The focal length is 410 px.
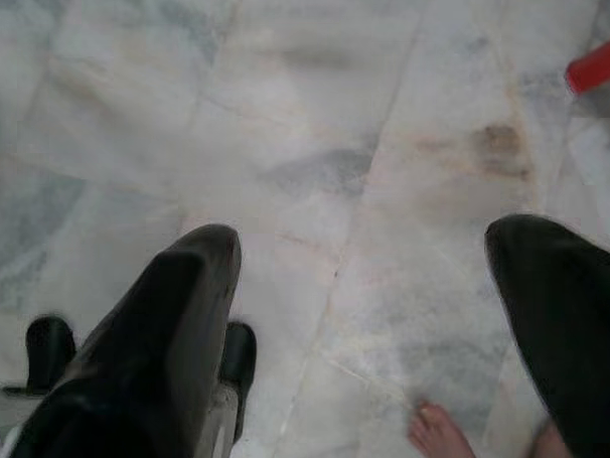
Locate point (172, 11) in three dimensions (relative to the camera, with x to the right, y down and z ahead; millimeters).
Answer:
(-212, -349, 652)

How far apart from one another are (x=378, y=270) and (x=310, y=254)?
0.381 ft

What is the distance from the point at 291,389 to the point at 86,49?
0.626 meters

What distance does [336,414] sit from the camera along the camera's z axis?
0.652 meters

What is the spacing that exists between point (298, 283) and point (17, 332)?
0.436 metres

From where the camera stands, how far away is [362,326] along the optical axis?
2.170 ft

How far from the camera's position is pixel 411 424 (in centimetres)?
65.0

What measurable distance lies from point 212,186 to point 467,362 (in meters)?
0.511

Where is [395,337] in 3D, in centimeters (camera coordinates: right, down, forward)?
(14.8, 17.8, 66.5)

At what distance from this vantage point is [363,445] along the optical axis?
656 millimetres

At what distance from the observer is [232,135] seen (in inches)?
26.00

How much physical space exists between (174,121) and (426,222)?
0.444 meters

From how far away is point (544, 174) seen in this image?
28.19 inches

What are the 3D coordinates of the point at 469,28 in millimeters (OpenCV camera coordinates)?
(287, -350, 706)

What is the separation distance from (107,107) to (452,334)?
2.194 ft

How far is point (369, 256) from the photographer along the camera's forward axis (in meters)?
0.670

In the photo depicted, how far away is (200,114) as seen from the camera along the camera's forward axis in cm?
65.6

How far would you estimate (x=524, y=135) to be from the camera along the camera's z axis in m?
0.716
